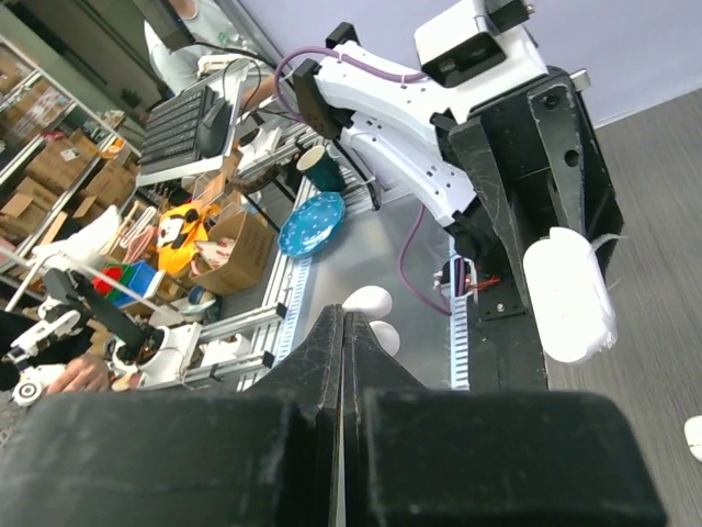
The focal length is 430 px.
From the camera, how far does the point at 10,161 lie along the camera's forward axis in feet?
10.475

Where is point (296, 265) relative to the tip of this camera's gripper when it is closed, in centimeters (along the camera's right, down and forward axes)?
(-12.7, -1.3, 85.4)

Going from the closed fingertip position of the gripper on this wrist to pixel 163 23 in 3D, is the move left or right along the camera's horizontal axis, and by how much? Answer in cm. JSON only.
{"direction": "left", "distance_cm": 25.0}

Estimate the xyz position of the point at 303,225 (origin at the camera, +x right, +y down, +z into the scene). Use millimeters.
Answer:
(-122, -92, 1065)

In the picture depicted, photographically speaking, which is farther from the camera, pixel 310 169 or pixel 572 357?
pixel 310 169

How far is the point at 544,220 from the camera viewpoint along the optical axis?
28.4 cm

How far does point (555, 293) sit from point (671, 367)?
0.362 meters

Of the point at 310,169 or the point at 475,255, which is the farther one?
the point at 310,169

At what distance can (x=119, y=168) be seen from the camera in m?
3.814

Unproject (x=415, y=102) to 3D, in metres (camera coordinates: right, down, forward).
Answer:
(0.062, -0.158, 0.423)

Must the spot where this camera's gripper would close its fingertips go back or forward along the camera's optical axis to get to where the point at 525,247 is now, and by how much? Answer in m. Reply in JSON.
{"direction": "forward", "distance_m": 0.101}

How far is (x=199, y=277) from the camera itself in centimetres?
266.2

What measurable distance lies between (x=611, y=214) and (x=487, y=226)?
312mm

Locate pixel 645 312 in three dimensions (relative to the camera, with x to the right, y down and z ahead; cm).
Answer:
(35.1, 5.9, 50.9)

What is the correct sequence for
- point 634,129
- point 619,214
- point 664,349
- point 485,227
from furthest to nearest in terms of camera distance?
point 634,129
point 485,227
point 664,349
point 619,214

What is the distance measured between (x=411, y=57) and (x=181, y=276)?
2.492m

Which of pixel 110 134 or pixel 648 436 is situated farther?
pixel 110 134

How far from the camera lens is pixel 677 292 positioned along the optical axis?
50.1cm

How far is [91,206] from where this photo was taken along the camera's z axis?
3.581 meters

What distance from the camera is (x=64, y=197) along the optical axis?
11.277 ft

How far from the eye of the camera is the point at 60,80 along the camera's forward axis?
3.905 metres

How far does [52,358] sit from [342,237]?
1.998ft

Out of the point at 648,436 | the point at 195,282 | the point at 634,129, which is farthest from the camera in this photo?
the point at 195,282

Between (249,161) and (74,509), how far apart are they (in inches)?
60.14

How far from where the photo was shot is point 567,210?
0.756ft

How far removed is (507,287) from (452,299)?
0.090m

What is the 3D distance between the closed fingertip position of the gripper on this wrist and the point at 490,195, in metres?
0.151
